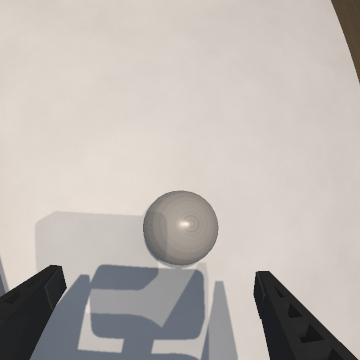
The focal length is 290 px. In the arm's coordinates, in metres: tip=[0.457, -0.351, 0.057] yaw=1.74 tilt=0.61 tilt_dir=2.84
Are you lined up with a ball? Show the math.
Ball: pixel (180, 227)
Going straight down, the gripper lands at: (135, 273)
Error right in the image ≈ 0.016 m
Error up in the image ≈ 0.024 m
Image right, in the arm's axes = (cos(yaw), sin(yaw)) = (cos(1.74), sin(1.74)) = (-0.168, 0.986)
Image up, in the arm's axes = (-sin(yaw), cos(yaw)) = (-0.986, -0.168)
Move = error right × image right + error up × image up = 0.016 × (-0.168, 0.986) + 0.024 × (-0.986, -0.168) = (-0.026, 0.012) m
Goal = tip + move = (0.457, -0.351) + (-0.026, 0.012) = (0.431, -0.339) m
Length of the move = √((-0.026)² + 0.012²) = 0.029 m
Lined up (within 0.02 m)? 0.029 ≥ 0.02, so no
